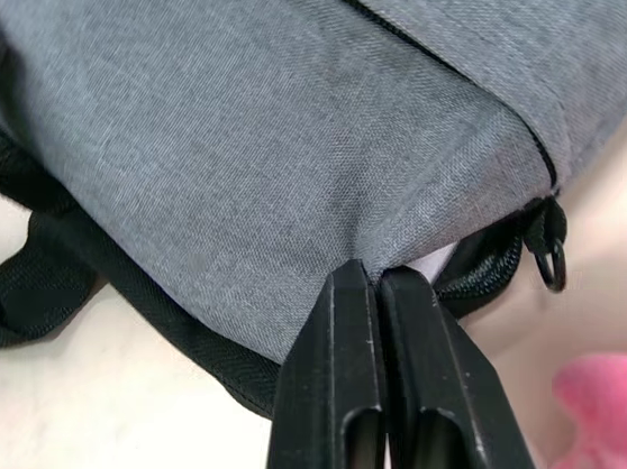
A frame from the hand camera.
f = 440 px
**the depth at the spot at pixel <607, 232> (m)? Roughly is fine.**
That's 0.11 meters.

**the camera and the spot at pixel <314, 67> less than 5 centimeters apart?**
No

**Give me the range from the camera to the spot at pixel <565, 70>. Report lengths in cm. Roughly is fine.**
I'd estimate 8 centimeters.

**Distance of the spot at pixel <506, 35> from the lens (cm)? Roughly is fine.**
The spot at pixel <506, 35> sits about 8 centimeters away.

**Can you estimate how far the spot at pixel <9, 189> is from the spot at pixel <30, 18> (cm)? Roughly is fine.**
Close to 5 centimeters.

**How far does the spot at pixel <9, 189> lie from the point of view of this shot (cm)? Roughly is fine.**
About 14 centimeters.

